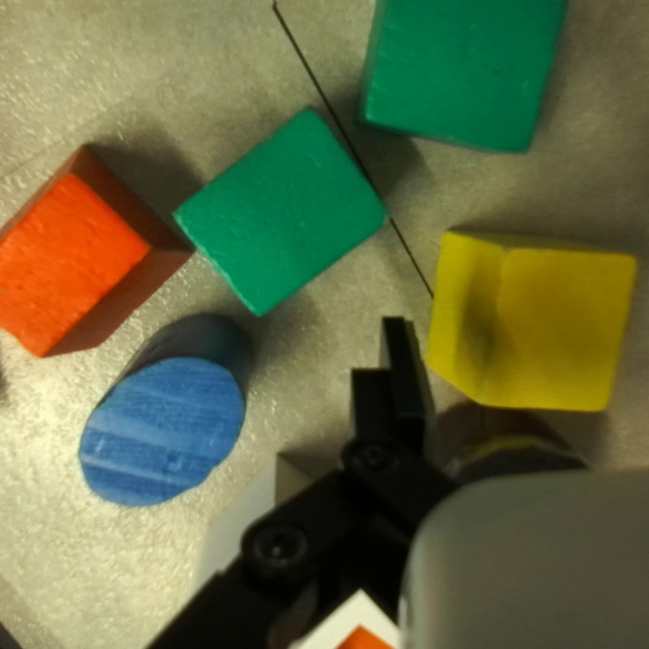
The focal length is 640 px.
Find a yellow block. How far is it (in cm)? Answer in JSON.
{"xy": [533, 294], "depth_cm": 15.5}
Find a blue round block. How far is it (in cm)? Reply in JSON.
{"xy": [164, 422], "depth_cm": 15.2}
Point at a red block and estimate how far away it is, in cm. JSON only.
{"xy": [85, 253], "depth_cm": 15.2}
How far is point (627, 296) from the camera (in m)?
0.16
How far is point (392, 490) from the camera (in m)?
0.10
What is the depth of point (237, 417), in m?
0.15
